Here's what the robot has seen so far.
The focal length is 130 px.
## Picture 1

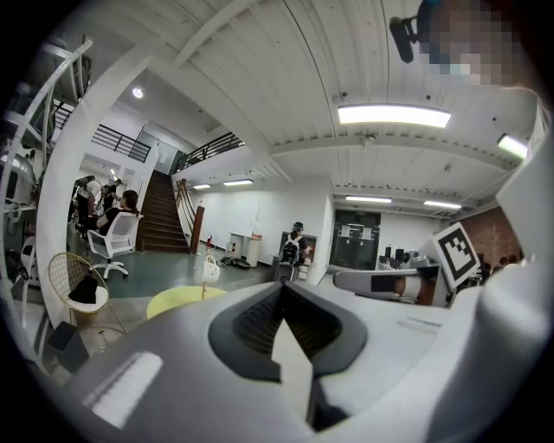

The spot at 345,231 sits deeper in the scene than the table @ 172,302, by 15 feet.
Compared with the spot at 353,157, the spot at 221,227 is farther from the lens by 7 feet.
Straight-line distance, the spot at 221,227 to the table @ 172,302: 14 feet.
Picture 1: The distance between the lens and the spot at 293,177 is 12 feet.
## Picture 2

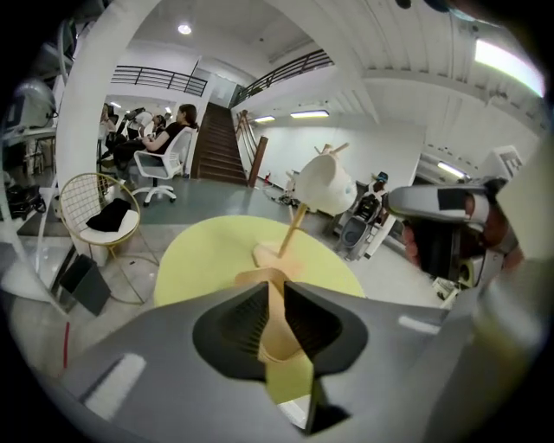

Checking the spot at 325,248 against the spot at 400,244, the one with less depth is the spot at 325,248.
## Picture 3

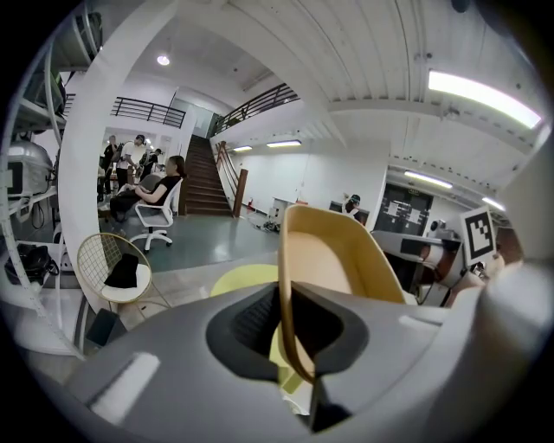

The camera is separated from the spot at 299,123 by 8 feet.
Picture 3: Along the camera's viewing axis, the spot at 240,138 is 12 feet out.
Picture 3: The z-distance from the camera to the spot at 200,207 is 9 feet.
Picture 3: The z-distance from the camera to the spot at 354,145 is 8 feet.
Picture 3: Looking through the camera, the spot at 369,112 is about 4 feet away.
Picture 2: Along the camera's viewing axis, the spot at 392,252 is 11 feet out.
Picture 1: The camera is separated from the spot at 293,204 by 11 feet.
